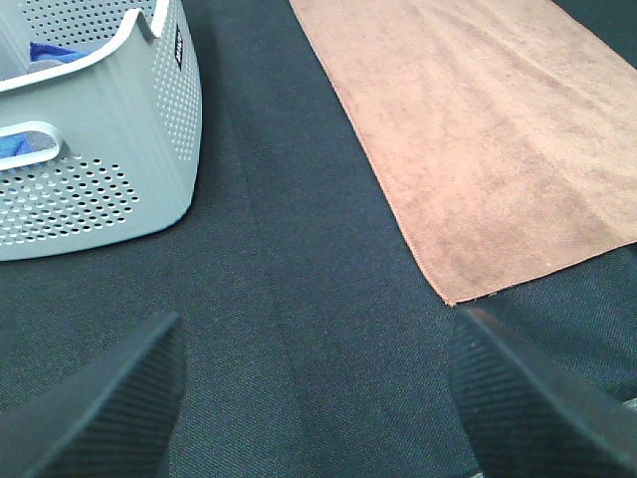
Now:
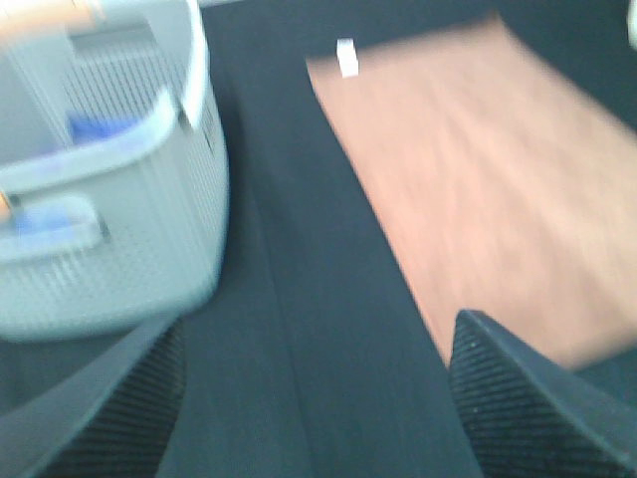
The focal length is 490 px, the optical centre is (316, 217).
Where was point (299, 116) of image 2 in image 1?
[277, 38]
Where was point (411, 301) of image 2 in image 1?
[394, 230]
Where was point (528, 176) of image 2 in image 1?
[517, 101]
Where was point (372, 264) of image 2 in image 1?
[355, 193]
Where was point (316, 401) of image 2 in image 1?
[298, 330]
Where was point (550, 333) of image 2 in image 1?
[534, 258]
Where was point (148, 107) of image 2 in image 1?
[115, 31]
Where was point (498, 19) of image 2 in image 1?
out of view
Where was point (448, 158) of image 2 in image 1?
[435, 83]
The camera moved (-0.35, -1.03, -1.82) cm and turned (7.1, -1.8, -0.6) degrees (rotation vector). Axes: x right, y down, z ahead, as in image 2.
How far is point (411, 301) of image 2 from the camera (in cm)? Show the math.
Same point in image 1: (394, 230)
Lens distortion: small
Corrected for the turn = (394, 230) rotated by (-7.1, 1.8, 0.6) degrees = (410, 292)
Shift in y = 292 - 301 = -9 px, too small to triangulate
Depth: about 46.2 cm
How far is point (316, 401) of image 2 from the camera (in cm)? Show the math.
Same point in image 1: (298, 330)
Lens distortion: small
Corrected for the turn = (298, 330) rotated by (-7.1, 1.8, 0.6) degrees = (311, 396)
Shift in x = 311 - 316 = -5 px, too small to triangulate
Depth: about 40.3 cm
